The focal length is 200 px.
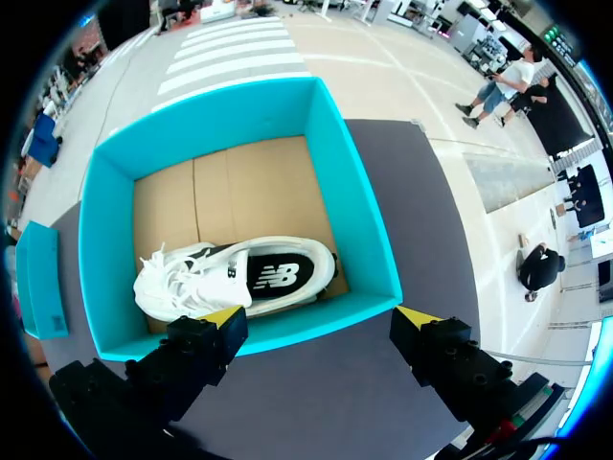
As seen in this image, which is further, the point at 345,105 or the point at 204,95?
the point at 345,105

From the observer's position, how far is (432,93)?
1.726 metres

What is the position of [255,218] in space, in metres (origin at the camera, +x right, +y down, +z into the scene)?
(-0.099, -0.027, 0.299)

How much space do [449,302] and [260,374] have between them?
38.3 cm

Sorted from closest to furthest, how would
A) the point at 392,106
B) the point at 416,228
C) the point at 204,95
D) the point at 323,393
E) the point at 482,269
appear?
the point at 204,95, the point at 323,393, the point at 416,228, the point at 482,269, the point at 392,106

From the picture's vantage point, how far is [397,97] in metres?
1.545

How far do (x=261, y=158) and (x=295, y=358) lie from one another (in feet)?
1.091

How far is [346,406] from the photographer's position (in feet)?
0.867

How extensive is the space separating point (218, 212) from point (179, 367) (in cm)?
28.1

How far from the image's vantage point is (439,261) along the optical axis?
1.161ft

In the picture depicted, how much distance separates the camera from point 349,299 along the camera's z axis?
0.239 meters

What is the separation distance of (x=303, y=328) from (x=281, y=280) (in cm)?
8.6

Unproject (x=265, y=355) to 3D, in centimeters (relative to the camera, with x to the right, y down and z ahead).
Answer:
(-8.3, 18.3, 26.4)

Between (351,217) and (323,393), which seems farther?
(323,393)

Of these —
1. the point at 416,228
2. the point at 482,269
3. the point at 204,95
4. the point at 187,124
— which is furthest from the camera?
the point at 482,269

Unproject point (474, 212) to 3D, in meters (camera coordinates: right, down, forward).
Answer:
(1.395, -0.213, 1.424)

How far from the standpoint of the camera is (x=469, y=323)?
1.139 ft

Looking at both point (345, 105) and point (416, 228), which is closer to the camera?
point (416, 228)

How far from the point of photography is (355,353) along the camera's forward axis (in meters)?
0.289

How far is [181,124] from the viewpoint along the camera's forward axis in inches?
8.06

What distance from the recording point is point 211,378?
2.32 inches

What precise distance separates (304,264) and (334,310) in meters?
0.069

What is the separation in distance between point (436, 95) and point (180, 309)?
9.456ft
